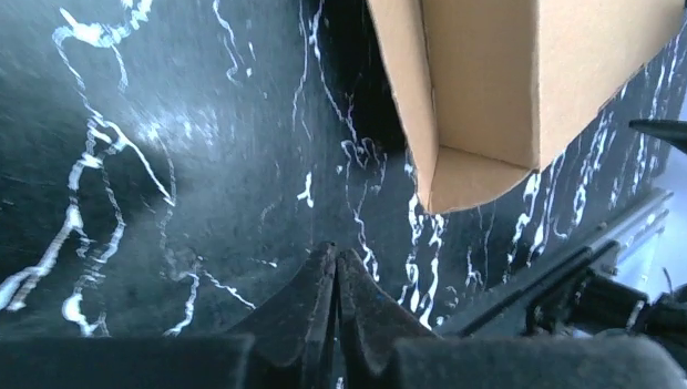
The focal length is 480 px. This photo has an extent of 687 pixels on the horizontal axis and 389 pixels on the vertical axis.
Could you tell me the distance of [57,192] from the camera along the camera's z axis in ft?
0.479

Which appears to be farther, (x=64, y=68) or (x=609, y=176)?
(x=609, y=176)

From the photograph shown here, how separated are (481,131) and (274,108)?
10.6 cm

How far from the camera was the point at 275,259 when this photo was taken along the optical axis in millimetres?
215

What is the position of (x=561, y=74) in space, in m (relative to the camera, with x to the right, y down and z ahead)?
(0.098, -0.054, 0.214)

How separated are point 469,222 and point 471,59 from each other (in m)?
0.134

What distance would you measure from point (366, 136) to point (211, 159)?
0.081 meters

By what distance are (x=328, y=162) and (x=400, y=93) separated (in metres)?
0.045

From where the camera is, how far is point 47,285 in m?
0.152

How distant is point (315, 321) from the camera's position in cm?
8.7

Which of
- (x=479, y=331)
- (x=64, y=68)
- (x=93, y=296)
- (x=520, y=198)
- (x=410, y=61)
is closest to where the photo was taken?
(x=64, y=68)

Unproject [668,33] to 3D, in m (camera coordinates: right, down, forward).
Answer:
(0.203, -0.100, 0.296)

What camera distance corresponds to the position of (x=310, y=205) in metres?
0.220

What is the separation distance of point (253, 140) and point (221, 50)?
1.43 inches

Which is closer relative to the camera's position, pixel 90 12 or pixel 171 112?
pixel 90 12

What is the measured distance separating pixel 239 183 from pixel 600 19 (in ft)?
0.599

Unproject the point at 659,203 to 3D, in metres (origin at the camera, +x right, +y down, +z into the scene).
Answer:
(0.441, 0.013, 0.661)

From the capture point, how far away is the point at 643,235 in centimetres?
64.3

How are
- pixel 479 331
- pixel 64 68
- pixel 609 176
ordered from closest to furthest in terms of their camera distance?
pixel 64 68 → pixel 479 331 → pixel 609 176

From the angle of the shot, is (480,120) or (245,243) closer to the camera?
(245,243)

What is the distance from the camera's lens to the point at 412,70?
0.214 m

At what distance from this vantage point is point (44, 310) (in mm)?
154

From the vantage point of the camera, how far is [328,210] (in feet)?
0.747
